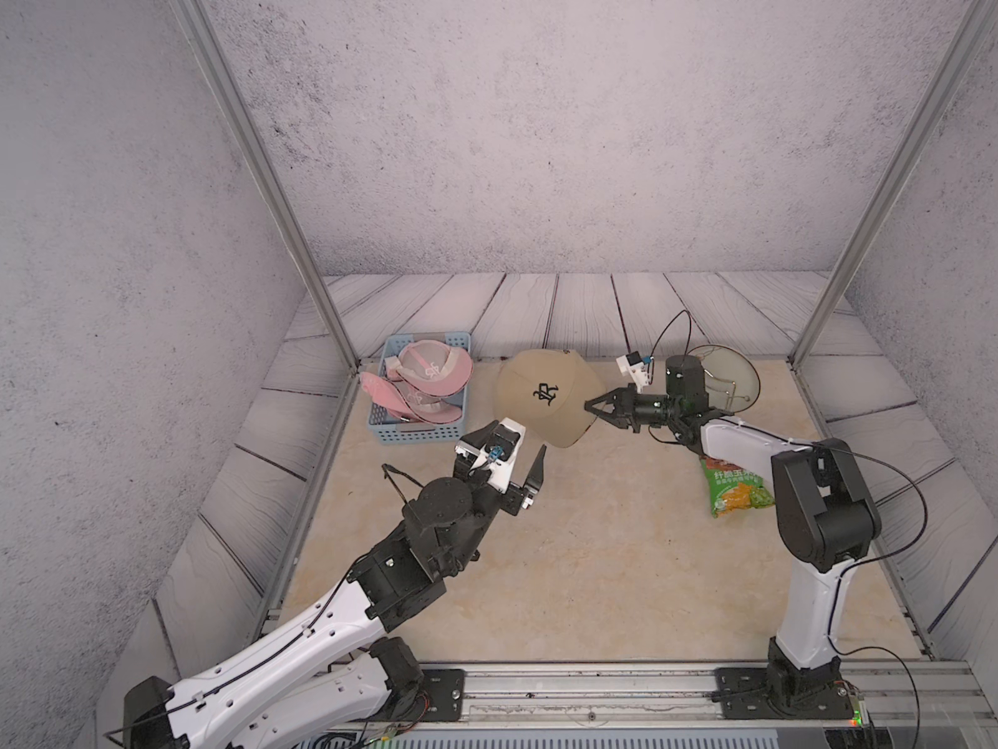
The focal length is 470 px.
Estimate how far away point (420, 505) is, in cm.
49.3
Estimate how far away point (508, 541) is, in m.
0.916
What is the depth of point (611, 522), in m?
0.941
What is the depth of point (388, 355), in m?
1.165
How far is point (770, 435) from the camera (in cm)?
62.5
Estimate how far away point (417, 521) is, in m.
0.480
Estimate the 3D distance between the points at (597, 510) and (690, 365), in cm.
36.4
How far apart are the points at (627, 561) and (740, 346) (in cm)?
67.2
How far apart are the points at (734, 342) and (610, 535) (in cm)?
63.3
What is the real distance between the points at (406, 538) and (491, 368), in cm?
74.2
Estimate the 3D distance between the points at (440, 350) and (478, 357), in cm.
13.2
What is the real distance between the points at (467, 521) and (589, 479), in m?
0.530
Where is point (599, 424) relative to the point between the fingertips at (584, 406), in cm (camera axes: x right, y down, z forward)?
2.7, 3.3, -0.8
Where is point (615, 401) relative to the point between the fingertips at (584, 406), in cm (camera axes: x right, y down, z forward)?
5.4, -1.1, -2.9
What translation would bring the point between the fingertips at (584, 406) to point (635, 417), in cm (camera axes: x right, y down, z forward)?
8.8, 1.9, -5.5
